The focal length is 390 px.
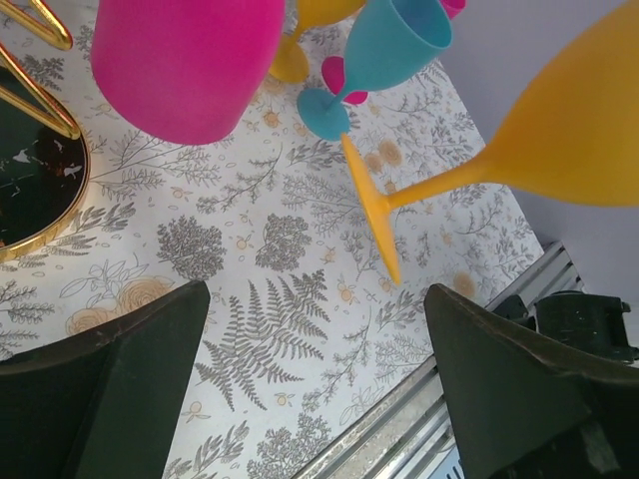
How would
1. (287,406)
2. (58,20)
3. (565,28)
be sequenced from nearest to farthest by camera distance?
(58,20), (287,406), (565,28)

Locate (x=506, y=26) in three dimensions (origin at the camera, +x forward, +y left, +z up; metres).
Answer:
(0.636, -0.306, 0.362)

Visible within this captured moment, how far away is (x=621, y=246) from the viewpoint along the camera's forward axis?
0.63 meters

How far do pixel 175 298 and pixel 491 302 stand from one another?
50.3 cm

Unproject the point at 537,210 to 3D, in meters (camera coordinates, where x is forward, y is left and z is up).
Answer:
(0.709, -0.397, 0.063)

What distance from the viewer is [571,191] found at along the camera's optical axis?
15.9 cm

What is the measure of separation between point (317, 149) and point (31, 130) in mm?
271

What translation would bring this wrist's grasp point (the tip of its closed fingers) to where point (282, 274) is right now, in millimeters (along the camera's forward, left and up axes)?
(227, 35, -11)

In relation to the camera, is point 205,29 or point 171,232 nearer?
point 205,29

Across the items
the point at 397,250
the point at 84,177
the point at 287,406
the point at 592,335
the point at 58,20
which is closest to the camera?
the point at 58,20

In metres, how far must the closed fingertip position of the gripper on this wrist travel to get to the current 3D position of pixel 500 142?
0.10

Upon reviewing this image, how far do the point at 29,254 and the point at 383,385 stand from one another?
32.9 centimetres

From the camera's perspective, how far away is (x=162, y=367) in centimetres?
10.7

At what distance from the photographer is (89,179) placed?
12.26 inches

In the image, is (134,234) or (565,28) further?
(565,28)

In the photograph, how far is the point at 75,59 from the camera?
337 mm

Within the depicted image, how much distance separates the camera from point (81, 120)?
12.70 inches

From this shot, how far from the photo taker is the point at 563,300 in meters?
0.40

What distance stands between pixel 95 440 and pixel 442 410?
0.42 meters

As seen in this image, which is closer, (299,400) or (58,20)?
(58,20)

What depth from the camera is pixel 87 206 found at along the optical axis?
30.4 centimetres

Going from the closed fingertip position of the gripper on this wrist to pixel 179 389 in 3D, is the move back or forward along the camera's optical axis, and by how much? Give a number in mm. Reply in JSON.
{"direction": "back", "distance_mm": 29}

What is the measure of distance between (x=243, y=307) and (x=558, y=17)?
2.088ft

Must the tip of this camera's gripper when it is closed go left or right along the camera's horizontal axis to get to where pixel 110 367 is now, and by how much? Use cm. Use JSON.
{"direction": "left", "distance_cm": 4.1}

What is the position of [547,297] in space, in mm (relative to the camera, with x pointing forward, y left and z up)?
(413, -242, -57)

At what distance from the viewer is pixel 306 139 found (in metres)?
0.45

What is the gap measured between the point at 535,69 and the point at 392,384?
558 mm
